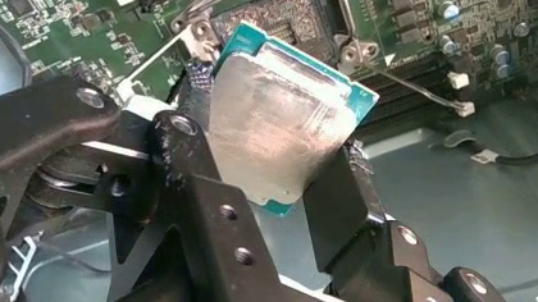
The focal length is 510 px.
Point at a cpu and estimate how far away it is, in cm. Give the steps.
Location: (276, 119)
Edges: (211, 88), (329, 155)
Span in pixels = √((329 - 211)² + (155 - 88)²) = 136 px
Physical span ≈ 4.0 cm
Depth = focal length · physical span / span in pixels = 510 · 4.0 / 136 = 15.0 cm
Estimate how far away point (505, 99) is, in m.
0.307
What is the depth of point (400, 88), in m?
0.304
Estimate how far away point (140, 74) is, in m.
0.298
